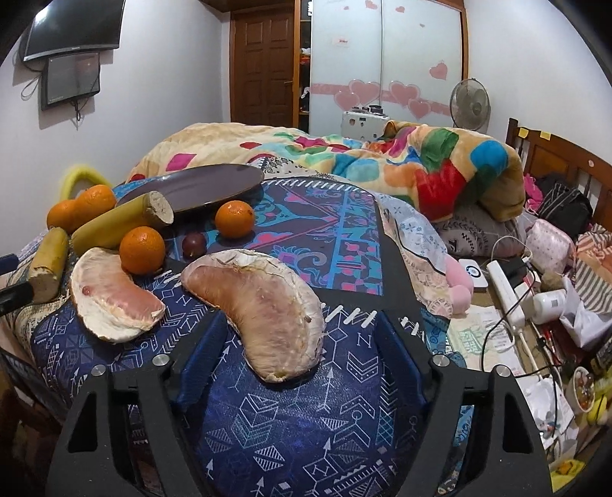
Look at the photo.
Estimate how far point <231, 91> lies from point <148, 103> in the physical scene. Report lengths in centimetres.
approx. 132 cm
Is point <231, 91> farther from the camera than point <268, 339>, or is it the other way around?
point <231, 91>
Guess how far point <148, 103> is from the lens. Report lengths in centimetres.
approx. 123 cm
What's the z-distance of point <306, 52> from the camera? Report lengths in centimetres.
approx. 152 cm
